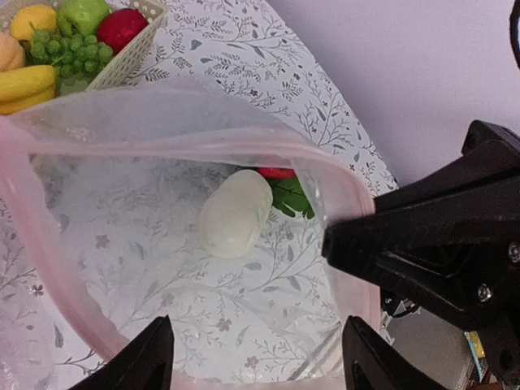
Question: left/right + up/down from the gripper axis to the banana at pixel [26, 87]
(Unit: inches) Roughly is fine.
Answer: To line the gripper up with the banana at pixel [26, 87] in its own frame, it should move 10 inches to the left and 4 inches up.

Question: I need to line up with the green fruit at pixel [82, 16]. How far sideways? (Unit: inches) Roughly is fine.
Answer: Roughly 9 inches to the left for the green fruit at pixel [82, 16].

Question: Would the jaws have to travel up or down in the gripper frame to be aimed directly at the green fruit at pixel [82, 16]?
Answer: To aim directly at the green fruit at pixel [82, 16], the end effector must shift, in its own frame, up.

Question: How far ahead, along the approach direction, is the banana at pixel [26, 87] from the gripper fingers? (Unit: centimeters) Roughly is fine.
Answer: Close to 18 centimeters.

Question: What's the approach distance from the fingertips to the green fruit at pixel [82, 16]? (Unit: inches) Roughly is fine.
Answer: 11 inches ahead.

